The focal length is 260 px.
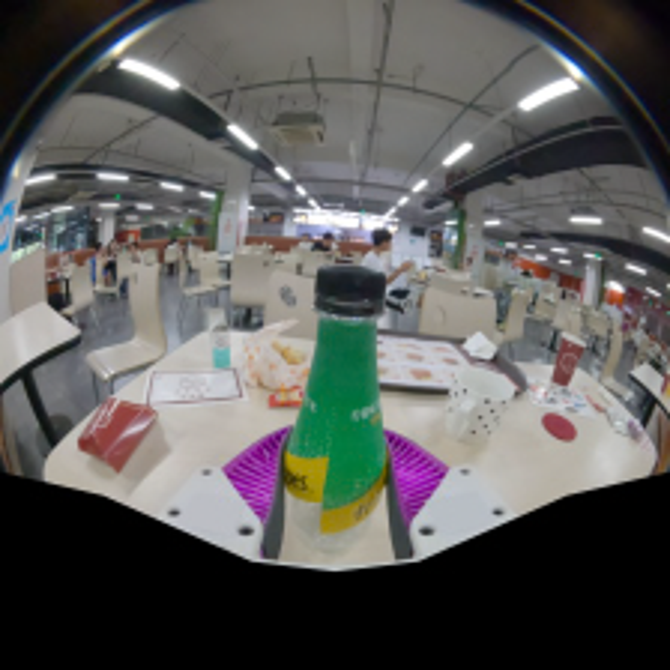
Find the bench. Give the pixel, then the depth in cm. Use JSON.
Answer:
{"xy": [180, 450], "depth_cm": 23.7}

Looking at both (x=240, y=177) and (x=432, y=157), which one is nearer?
(x=432, y=157)

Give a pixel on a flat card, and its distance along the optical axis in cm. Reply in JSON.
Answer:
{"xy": [195, 387], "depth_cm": 36.5}

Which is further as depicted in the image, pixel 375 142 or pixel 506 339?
pixel 375 142

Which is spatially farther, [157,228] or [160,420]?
[157,228]

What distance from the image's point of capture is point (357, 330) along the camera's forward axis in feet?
0.306

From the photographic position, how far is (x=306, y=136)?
3289 millimetres

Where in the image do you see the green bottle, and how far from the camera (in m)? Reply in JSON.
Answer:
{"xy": [336, 420], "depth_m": 0.095}

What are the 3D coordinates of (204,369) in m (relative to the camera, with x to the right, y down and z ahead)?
(-0.233, 0.063, 0.419)

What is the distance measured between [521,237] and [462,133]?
15.298 ft

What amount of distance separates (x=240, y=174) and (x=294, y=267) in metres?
4.626

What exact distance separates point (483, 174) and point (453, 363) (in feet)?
17.172

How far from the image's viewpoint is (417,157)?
14.827 feet

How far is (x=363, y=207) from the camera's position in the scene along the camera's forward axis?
7113 mm

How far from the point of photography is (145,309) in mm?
989

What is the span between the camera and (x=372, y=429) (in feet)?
0.328

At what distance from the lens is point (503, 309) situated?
7.506 ft

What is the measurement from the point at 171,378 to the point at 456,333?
2.706 feet

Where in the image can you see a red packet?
(121, 429)

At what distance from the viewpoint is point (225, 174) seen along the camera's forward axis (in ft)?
18.548

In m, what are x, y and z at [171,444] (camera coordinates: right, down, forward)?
(-0.195, 0.131, 0.242)
